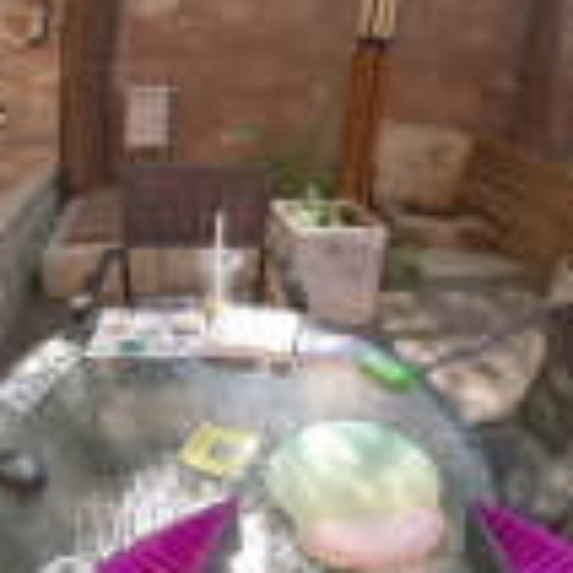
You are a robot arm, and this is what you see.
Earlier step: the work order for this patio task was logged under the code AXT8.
1. Ranking the spot at pixel 110,137 and the planter located at 332,256 by distance from the camera, which comes out farther?
The spot at pixel 110,137.
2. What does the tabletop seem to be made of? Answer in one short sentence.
The tabletop seems to be made of textured glass.
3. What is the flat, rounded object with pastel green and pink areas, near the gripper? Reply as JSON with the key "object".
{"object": "mouse pad with a wrist rest"}
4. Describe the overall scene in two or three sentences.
The view is of an outdoor patio with a round glass table holding a clear cup with a straw, some papers or booklets, a bright green item and a rounded pastel mat. Dark chairs stand around the table, with a square planter, a wooden post and a reddish-brown wall behind. Two magenta gripper fingers show at the bottom edge.
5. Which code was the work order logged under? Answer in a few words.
Code AXT8
6. How far off is the brick wall located at 235,29 from whoever took this picture? Measure in feet. Roughly is fine.
That's 10 ft.
